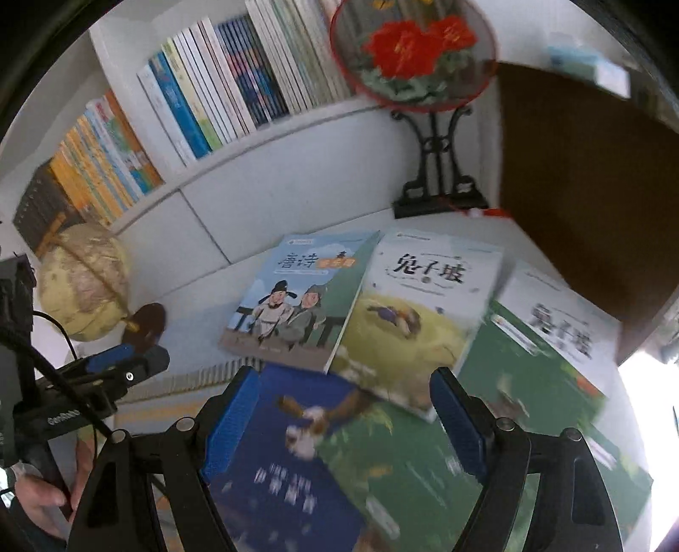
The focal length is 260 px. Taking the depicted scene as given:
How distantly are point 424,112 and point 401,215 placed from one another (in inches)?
6.53

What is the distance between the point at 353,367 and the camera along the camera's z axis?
0.785 feet

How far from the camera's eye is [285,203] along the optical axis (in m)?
0.38

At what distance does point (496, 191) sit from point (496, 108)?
0.549ft

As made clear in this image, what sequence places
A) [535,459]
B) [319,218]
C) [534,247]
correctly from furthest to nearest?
[319,218] > [534,247] > [535,459]

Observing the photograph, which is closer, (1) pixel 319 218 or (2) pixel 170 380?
(2) pixel 170 380

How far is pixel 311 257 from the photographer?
0.37m

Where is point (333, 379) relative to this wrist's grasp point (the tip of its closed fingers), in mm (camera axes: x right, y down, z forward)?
(-10, 39, 115)

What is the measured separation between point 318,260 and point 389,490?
0.29 metres

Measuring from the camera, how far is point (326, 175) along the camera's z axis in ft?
1.16

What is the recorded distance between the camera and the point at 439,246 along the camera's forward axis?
0.31 m

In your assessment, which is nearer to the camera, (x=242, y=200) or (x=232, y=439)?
(x=232, y=439)

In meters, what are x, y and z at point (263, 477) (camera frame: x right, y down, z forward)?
(-0.075, 0.168, 0.200)

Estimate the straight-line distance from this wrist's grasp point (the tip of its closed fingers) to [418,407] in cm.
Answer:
9.9

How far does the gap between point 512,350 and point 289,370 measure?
22.4cm

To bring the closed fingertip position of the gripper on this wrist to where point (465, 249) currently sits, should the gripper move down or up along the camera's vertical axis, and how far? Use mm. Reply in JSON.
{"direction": "up", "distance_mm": 100}

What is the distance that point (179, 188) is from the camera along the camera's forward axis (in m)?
0.32

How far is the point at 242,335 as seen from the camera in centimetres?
31.3

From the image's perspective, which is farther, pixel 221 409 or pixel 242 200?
pixel 242 200

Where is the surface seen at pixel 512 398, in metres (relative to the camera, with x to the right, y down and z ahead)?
(0.143, 0.082, 0.175)

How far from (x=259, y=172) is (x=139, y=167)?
0.753ft

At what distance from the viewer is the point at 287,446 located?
215 millimetres

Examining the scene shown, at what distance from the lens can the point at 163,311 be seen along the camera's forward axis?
0.41m

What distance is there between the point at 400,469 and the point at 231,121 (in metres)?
0.47

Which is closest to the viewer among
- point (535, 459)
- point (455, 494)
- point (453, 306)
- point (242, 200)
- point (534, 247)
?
point (535, 459)

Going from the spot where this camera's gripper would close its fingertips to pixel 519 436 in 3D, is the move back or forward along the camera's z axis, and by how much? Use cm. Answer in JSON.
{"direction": "back", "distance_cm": 6.9}

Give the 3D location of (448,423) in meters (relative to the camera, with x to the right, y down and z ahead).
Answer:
(0.041, 0.047, 0.087)
